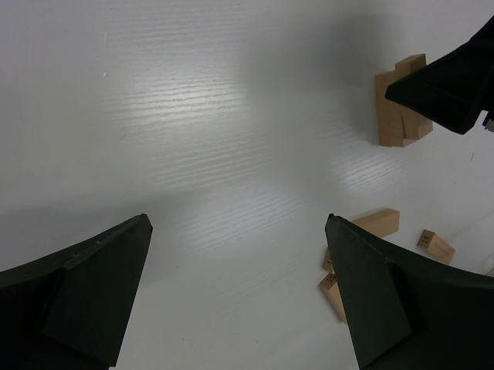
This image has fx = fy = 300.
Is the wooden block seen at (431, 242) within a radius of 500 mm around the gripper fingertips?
Yes
